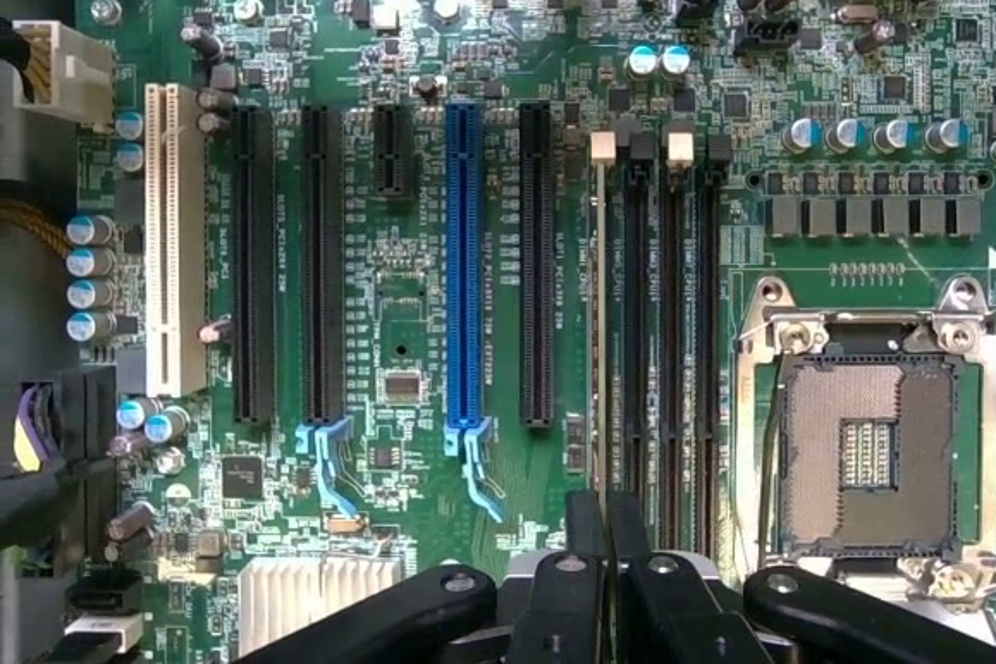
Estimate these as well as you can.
Input: Does the bare processor socket measure less than 1.1 in from side to side? Reply YES or NO.
Output: NO.
Input: How far is it from the bare processor socket located at (864, 451) over to the ram located at (596, 336)? Reply in plain English.
Output: Approximately 3.3 in.
